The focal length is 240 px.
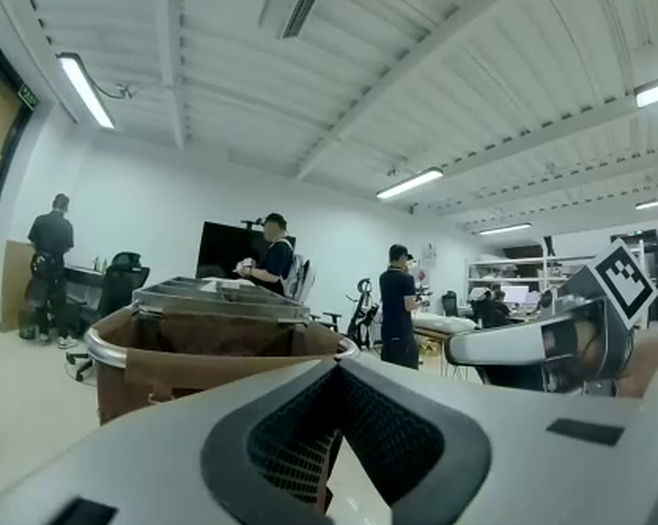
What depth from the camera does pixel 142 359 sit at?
0.239m

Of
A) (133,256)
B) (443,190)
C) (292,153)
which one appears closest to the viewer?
(133,256)

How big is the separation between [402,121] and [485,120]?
933 mm

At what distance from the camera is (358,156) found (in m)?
3.147

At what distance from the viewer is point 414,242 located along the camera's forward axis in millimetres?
4848

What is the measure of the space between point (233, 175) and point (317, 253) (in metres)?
1.789

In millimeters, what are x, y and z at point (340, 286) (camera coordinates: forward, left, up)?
(4006, -197, -415)

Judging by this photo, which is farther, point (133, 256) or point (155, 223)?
point (155, 223)

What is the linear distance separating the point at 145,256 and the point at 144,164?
1.287 meters

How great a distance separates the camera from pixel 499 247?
4655 mm

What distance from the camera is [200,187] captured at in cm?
307.5

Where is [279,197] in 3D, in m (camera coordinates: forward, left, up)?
(3.619, 0.791, 1.024)

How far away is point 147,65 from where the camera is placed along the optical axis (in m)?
1.522

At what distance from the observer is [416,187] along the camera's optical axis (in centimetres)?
367.5

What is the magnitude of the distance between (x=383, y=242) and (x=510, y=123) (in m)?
2.954

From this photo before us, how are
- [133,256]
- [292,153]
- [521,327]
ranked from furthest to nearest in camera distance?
[292,153] > [133,256] > [521,327]

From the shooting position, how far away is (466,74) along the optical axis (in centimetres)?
147.6

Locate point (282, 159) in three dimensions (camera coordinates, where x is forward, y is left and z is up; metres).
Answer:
(3.495, 0.745, 1.615)

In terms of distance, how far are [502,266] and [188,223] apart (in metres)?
5.743

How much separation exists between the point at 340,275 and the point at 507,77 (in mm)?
3467

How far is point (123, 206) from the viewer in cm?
257.7

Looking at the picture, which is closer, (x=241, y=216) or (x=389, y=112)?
(x=389, y=112)

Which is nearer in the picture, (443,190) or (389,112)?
(389,112)
